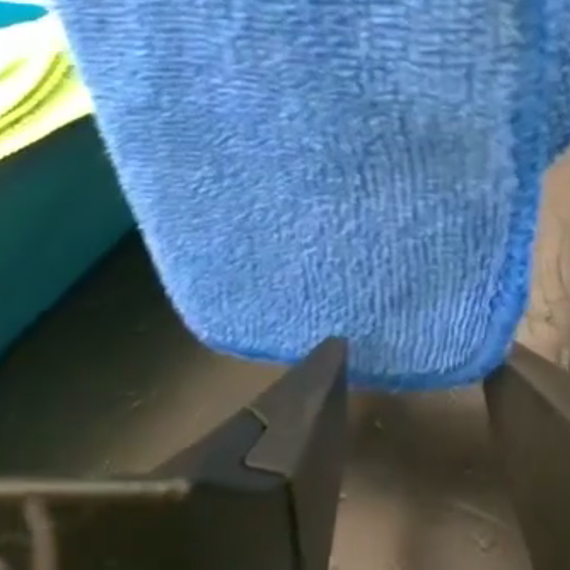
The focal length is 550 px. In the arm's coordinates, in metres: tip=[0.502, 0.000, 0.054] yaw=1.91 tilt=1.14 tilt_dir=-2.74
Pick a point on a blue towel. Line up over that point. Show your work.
Blue towel: pixel (347, 98)
Going straight down, the gripper lands at: (418, 364)
Error right in the image: about -0.006 m
Error up in the image: about 0.012 m
Image right, in the arm's axes = (cos(yaw), sin(yaw)) = (cos(1.91), sin(1.91)) = (-0.333, 0.943)
Image up, in the arm's axes = (-sin(yaw), cos(yaw)) = (-0.943, -0.333)
Move = error right * image right + error up * image up = -0.006 * (-0.333, 0.943) + 0.012 * (-0.943, -0.333) = (-0.009, -0.010) m
New position = tip + move = (0.502, 0.000) + (-0.009, -0.010) = (0.493, -0.010) m
Distance to move = sqrt((-0.009)^2 + (-0.010)^2) = 0.013 m
Lined up to begin with (within 0.02 m)? 0.013 < 0.02, so yes
